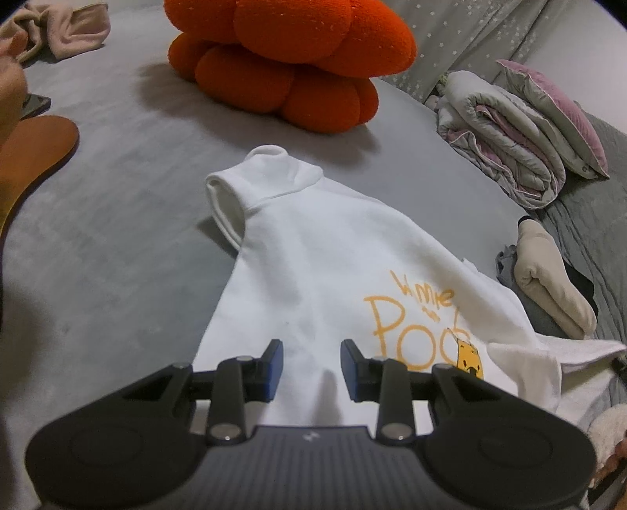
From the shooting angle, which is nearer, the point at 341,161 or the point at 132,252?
the point at 132,252

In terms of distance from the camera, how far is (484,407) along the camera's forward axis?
6.2 centimetres

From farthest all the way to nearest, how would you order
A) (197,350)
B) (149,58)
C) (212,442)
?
(149,58) > (197,350) > (212,442)

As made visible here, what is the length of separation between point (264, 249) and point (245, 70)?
0.847ft

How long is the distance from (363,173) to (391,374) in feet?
1.04

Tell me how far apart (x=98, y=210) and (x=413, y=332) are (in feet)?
0.78

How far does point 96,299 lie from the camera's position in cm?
13.4

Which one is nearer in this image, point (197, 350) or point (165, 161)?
point (197, 350)

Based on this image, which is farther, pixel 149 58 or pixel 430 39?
pixel 430 39

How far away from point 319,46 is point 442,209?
0.961 ft

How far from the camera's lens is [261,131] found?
318mm

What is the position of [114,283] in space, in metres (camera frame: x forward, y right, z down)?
(0.145, -0.116, 0.005)

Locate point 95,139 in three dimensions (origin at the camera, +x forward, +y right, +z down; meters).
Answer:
(0.198, -0.203, -0.127)

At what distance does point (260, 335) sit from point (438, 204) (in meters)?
0.37

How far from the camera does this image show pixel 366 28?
22.3cm

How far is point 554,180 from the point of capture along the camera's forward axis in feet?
2.27

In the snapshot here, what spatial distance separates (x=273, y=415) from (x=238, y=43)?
0.36m

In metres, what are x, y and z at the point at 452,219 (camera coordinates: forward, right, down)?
(0.404, 0.214, -0.082)

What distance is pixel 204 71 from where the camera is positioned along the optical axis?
28.7 centimetres

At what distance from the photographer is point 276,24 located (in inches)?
8.13

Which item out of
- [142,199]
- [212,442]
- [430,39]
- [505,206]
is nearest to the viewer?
[212,442]

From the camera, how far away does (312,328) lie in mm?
169

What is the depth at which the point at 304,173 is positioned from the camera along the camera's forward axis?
0.21 metres
